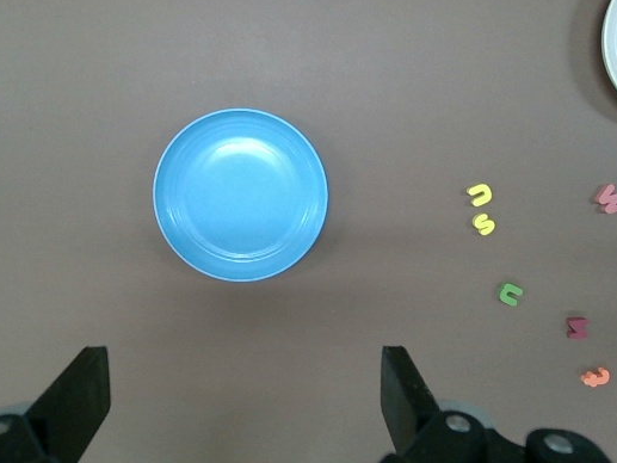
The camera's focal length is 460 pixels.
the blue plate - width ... 20 cm
